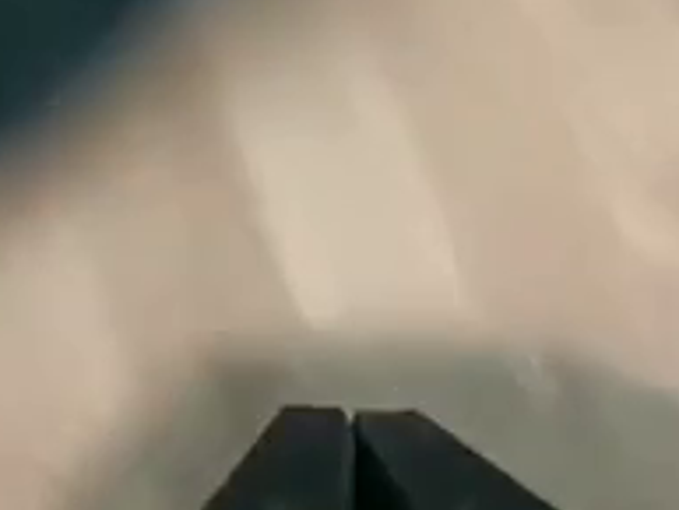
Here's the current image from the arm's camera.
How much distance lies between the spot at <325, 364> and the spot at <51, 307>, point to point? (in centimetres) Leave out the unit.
7.4
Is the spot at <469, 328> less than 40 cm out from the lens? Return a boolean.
true
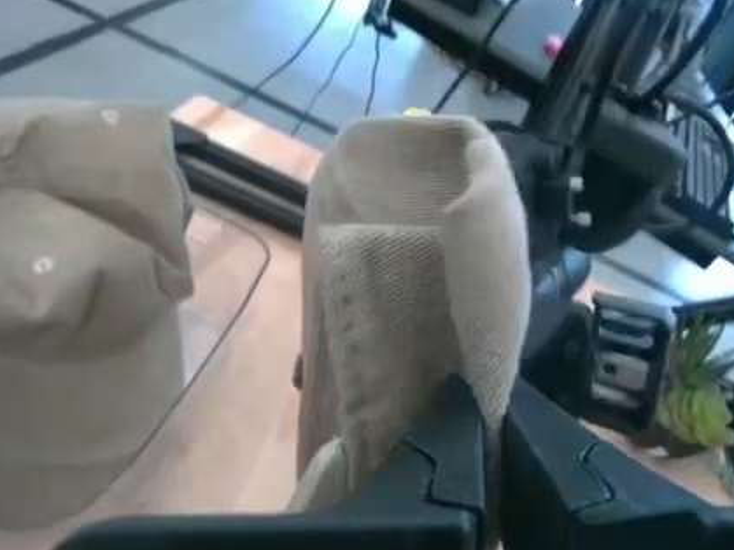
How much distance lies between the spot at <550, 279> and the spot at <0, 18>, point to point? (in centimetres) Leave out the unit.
271.3
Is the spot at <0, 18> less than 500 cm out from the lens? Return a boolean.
true
